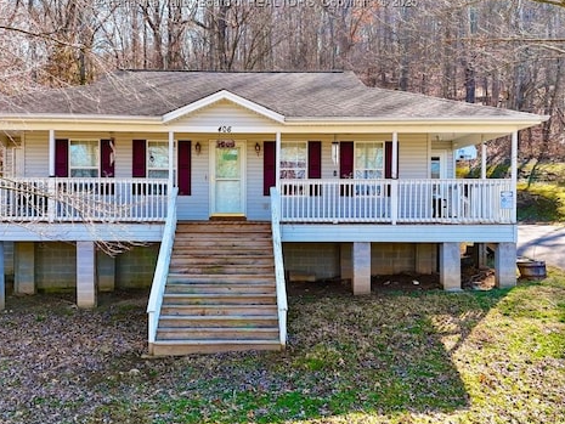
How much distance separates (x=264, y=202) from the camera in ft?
41.3

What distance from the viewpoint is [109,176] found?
11.9 metres

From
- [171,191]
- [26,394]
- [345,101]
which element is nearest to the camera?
[26,394]

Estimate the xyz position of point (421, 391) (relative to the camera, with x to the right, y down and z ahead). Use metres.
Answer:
(1.96, 2.55, 6.72)

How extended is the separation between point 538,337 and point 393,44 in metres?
26.3

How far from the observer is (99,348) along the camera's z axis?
798 centimetres

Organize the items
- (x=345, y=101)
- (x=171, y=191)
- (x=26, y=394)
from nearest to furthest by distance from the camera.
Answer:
(x=26, y=394) < (x=171, y=191) < (x=345, y=101)

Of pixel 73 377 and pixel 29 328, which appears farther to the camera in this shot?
pixel 29 328

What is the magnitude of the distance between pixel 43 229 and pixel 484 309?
30.4 ft

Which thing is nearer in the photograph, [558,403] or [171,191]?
[558,403]

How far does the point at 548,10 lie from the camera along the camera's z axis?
654 inches

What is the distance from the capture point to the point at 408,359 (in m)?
7.60

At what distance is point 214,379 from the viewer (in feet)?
22.6

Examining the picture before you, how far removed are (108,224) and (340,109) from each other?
19.8 ft

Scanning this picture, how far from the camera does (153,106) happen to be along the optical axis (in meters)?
11.4

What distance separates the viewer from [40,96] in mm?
11411

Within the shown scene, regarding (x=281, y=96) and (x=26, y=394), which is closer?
(x=26, y=394)

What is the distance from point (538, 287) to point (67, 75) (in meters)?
19.9

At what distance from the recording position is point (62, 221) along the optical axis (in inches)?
391

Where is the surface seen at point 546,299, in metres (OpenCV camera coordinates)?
(5.46, 1.82, 10.00)

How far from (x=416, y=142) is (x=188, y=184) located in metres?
6.19

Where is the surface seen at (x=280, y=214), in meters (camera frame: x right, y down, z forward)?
(-0.06, 0.06, 10.56)

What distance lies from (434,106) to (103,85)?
8971 millimetres
